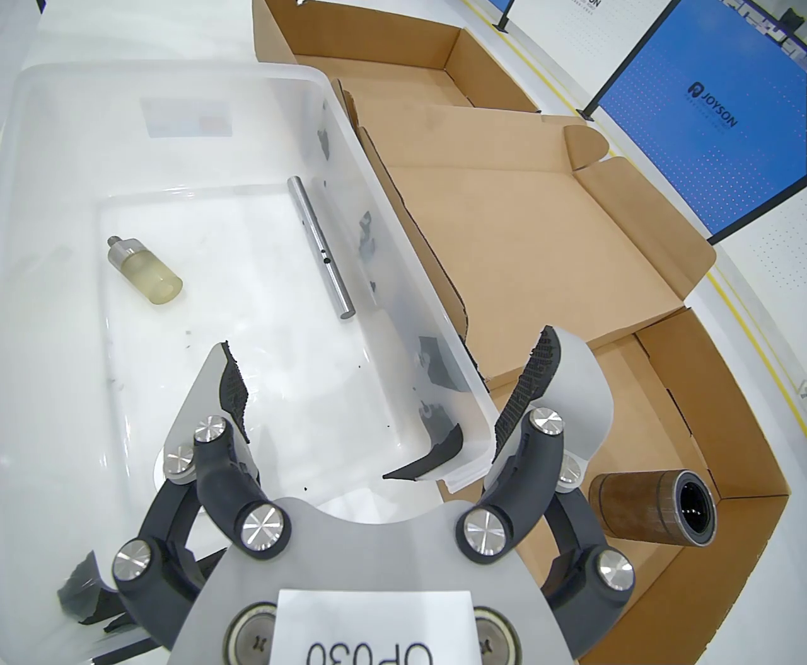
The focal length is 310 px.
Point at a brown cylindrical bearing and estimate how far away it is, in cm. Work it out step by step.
Location: (651, 506)
Opposite edges: (652, 471), (652, 541)
Apparent span = 541 - 471 = 70 px
Actual span ≈ 4.8 cm
Depth = focal length · actual span / apparent span = 310 · 4.8 / 70 = 21.3 cm
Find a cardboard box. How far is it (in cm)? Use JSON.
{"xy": [525, 232], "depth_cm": 28.5}
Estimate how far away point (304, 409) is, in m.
0.216
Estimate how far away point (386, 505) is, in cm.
20.5
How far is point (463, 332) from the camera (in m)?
0.157
